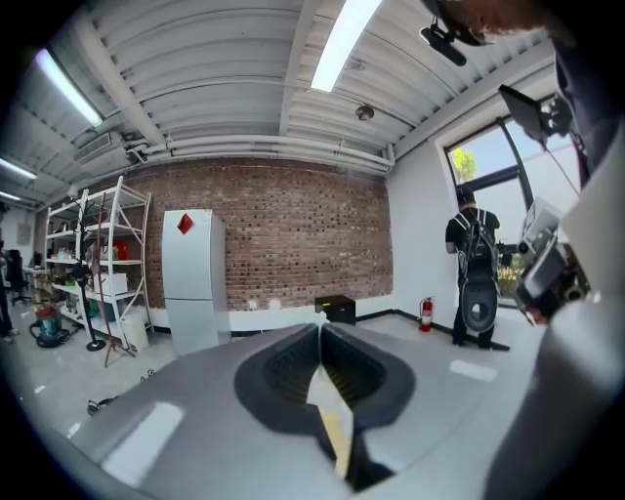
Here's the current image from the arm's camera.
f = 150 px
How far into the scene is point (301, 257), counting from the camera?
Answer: 78 in
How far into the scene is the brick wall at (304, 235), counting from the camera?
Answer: 79 in
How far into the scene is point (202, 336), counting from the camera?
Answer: 43 in
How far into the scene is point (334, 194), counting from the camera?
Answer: 86 in
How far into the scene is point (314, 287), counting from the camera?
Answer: 80 in
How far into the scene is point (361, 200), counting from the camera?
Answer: 91 in
